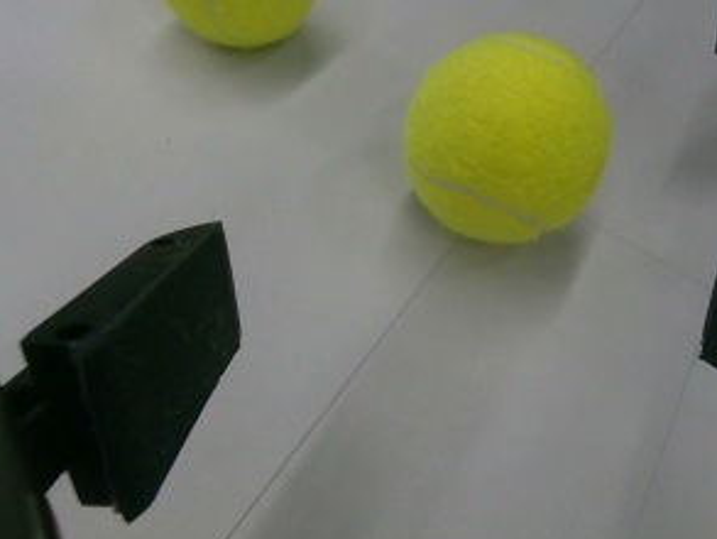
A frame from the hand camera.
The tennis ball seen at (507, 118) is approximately 63 mm in width.
